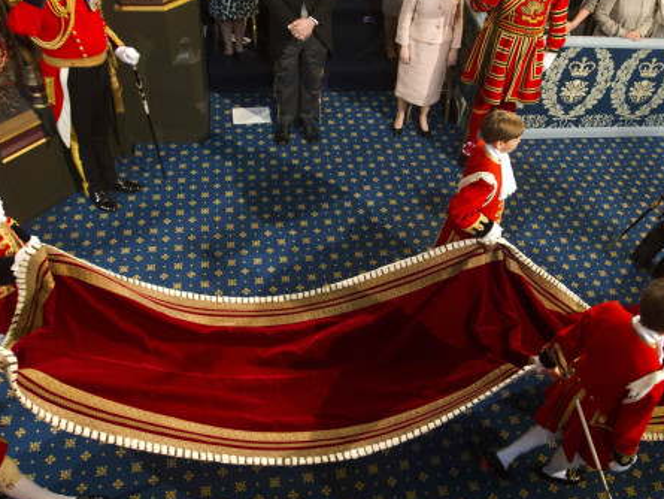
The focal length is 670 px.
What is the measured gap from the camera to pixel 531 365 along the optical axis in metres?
2.96

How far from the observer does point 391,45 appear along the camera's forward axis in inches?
230

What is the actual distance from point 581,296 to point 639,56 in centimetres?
211

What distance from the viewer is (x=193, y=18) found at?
4711mm

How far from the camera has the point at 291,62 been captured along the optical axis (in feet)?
15.8

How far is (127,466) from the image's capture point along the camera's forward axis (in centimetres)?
329

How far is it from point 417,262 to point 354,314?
369mm

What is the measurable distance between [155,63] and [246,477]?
114 inches

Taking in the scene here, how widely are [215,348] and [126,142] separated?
2558 mm

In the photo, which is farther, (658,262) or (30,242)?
(658,262)

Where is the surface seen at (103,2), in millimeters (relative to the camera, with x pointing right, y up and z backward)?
(-1461, 1597, -4470)

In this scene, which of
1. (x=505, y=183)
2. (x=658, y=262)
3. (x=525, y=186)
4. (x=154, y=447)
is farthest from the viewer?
(x=525, y=186)

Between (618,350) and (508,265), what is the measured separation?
2.24 feet

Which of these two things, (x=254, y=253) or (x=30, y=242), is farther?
(x=254, y=253)

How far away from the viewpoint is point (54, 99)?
4165 millimetres

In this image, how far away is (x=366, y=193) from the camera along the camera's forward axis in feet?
15.8

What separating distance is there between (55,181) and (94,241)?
532mm

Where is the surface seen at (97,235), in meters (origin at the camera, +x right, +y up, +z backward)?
(-1.45, 0.09, -4.40)

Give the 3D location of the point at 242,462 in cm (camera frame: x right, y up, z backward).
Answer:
(-34, -82, -271)

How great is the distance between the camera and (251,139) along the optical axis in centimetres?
522

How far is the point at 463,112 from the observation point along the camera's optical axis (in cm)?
531

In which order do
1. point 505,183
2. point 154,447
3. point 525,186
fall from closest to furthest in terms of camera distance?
point 154,447 → point 505,183 → point 525,186

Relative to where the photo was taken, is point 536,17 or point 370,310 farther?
point 536,17
